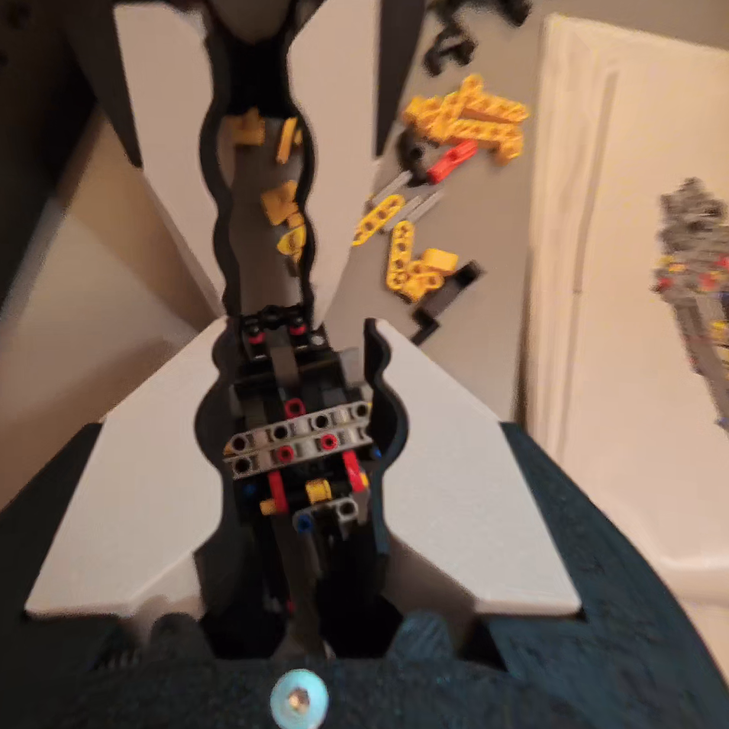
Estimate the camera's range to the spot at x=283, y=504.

0.164 metres.

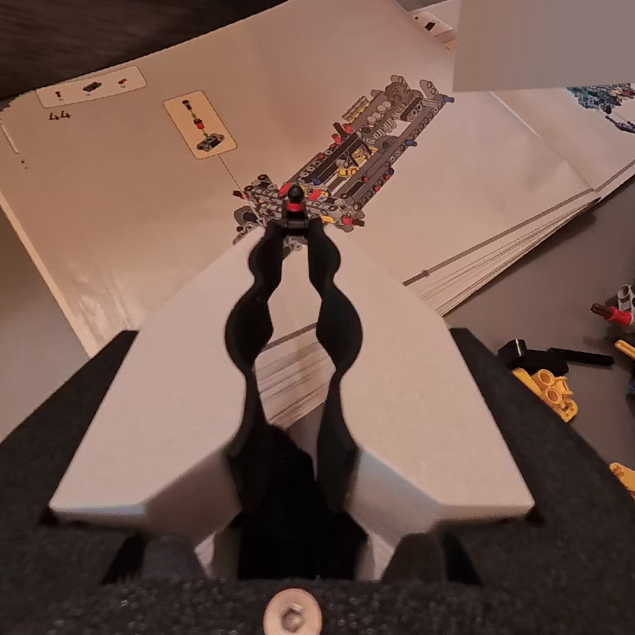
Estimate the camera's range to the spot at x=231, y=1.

0.273 metres.

